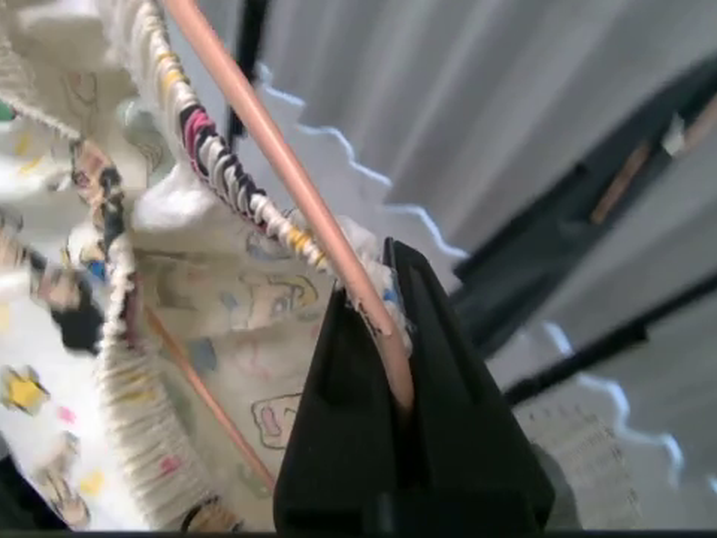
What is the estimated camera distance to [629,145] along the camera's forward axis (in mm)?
489

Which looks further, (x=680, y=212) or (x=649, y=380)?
(x=649, y=380)

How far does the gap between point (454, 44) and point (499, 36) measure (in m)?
0.128

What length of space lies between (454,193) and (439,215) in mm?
112

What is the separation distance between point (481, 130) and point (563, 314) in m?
0.582

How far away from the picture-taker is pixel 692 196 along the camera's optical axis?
1.047 m

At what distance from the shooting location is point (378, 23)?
4.470ft

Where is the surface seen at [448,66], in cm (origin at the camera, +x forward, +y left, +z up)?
(129.0, -24.0, 54.0)

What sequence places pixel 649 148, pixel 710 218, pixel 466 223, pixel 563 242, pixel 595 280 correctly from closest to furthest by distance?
pixel 649 148
pixel 563 242
pixel 710 218
pixel 595 280
pixel 466 223

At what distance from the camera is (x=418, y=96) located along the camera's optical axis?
1.405m

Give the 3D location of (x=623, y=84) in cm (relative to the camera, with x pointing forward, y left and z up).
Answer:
(103.4, -56.2, 39.2)

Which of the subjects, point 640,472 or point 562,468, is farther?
point 640,472

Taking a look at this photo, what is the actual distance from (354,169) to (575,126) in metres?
0.739

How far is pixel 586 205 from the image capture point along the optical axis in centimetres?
55.3

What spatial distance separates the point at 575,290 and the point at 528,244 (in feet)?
2.745

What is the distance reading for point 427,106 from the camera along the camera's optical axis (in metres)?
1.397

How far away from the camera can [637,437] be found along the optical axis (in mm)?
1452

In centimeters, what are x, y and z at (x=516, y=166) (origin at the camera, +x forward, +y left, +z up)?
(130.1, -41.9, 27.4)

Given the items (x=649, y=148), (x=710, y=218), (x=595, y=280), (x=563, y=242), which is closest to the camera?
(x=649, y=148)

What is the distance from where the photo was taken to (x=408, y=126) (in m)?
1.484

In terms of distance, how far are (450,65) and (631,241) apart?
2.091 feet

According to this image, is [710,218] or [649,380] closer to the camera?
[710,218]

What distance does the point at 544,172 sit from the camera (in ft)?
4.134
